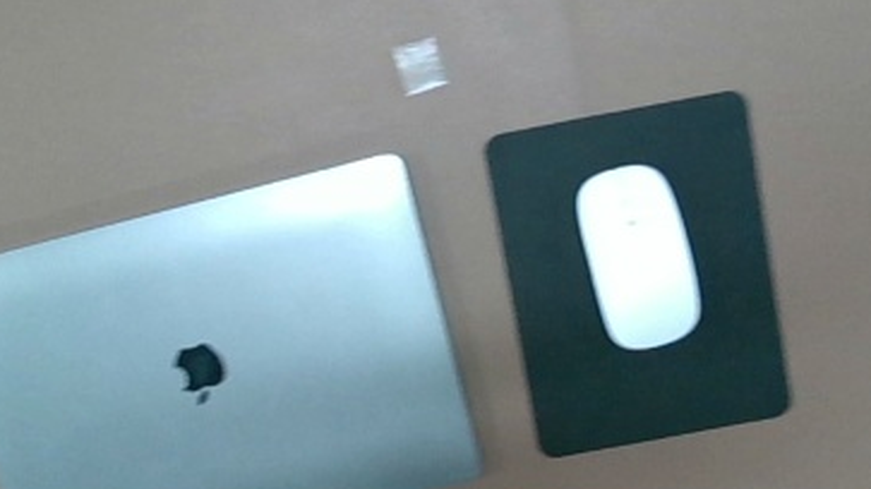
If a crop mistakenly cut the white mouse @ (634, 243) out of the photo, which half was removed, left or right?
a: right
b: left
a
Panning a tight window horizontally from the silver laptop @ (214, 370) toward the white mouse @ (634, 243): is that a pan to the right or left?
a: right
b: left
a
Counting pixel rows from the top of the image, which of the silver laptop @ (214, 370) or the white mouse @ (634, 243) has the lower row index?
a: the silver laptop
b: the white mouse
b
If y counts upward from the bottom of the image, does max(y of the white mouse @ (634, 243), y of the silver laptop @ (214, 370)) equal the y of the white mouse @ (634, 243)?
a: yes
b: no
a
